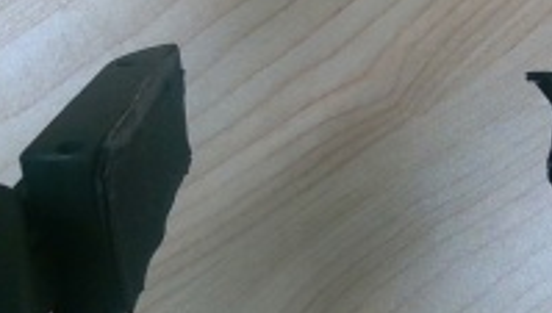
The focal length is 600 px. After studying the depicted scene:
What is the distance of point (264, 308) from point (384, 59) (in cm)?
7.6

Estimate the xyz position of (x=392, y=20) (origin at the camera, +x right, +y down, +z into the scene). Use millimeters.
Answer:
(34, -39, 170)

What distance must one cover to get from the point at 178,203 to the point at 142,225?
0.080m

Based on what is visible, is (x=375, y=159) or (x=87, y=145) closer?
(x=87, y=145)

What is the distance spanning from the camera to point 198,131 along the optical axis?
17.0 cm

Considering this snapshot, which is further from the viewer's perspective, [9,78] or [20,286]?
[9,78]

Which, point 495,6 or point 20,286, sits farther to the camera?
point 495,6

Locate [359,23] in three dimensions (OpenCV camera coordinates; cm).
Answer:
(2.4, -3.8, 17.0)

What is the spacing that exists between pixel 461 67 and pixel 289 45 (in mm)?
50

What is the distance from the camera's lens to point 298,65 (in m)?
0.170

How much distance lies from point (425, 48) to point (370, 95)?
2.1cm

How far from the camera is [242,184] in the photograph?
168mm

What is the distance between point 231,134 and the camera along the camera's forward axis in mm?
170

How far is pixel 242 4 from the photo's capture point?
0.568 ft

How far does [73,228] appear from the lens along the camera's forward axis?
7.9 centimetres

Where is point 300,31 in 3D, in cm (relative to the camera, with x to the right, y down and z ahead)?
(0.7, -3.6, 17.1)

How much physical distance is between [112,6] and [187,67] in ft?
0.094

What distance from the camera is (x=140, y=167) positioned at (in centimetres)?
8.8

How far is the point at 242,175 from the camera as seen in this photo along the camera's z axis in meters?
0.168

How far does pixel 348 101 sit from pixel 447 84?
0.095 ft

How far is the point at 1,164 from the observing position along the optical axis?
17.3cm
